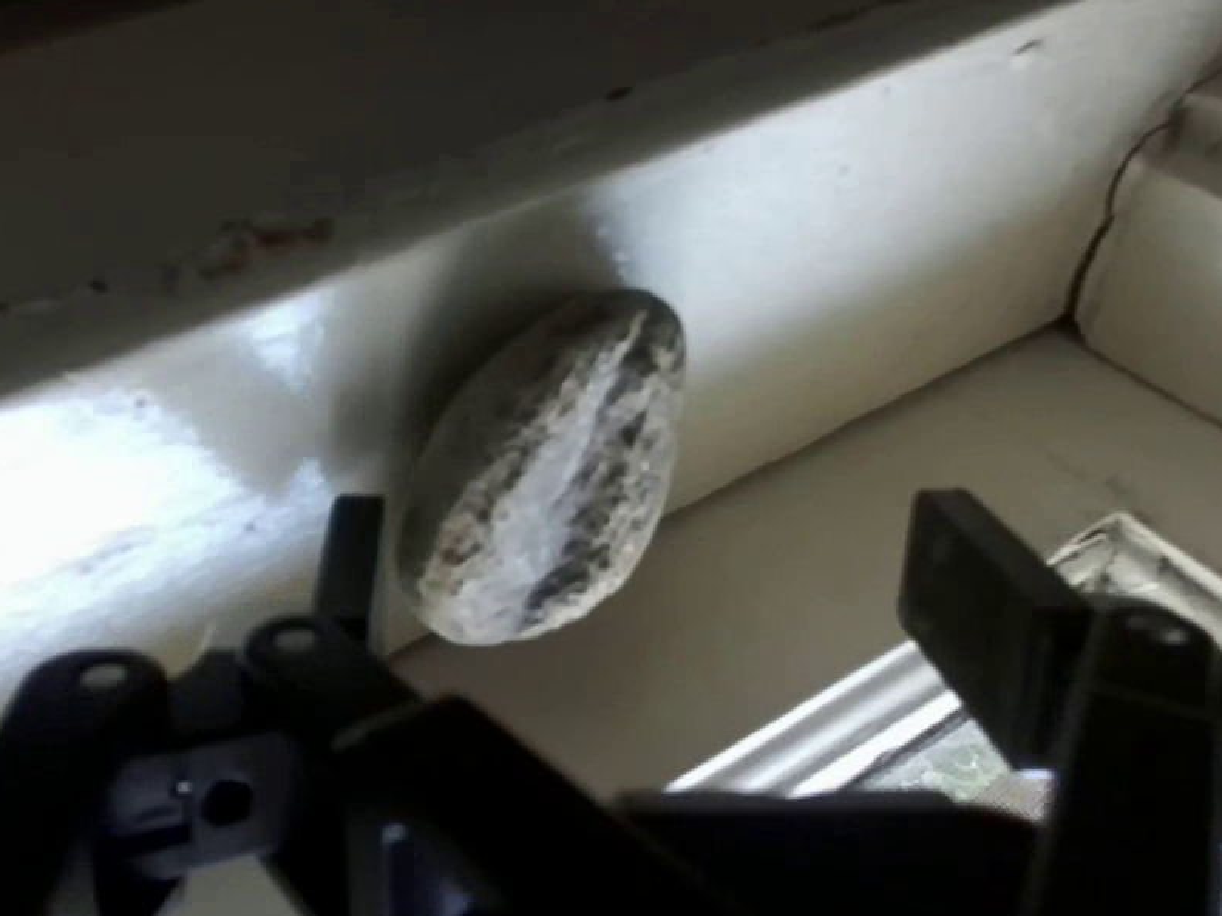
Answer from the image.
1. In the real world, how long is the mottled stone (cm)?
5
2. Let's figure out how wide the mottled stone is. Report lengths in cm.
3
